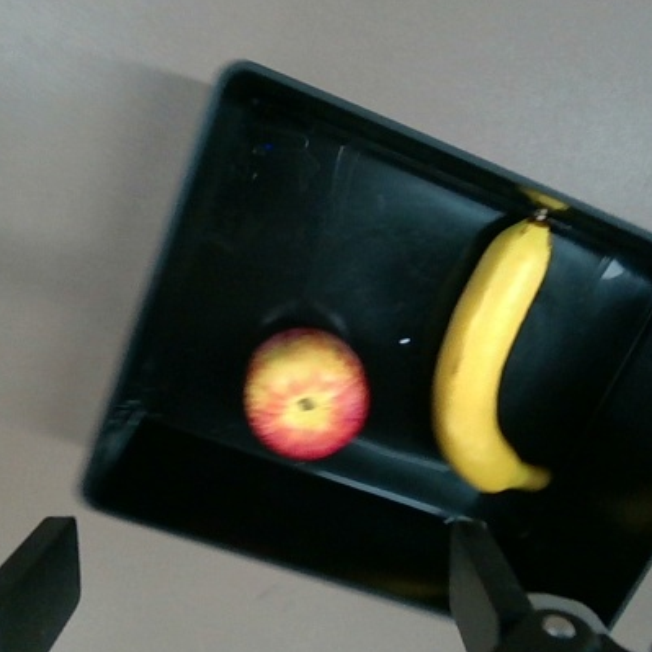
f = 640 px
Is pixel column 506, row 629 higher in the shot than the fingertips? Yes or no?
No.
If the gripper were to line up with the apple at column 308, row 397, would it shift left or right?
From what I can see, right.
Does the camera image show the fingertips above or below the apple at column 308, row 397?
The fingertips appear below the apple at column 308, row 397 in the camera image.
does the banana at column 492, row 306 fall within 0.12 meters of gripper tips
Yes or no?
no
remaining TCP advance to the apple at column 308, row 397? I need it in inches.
Estimated 7.7 inches.
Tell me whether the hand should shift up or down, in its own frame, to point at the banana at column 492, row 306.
It's up in the gripper's frame.
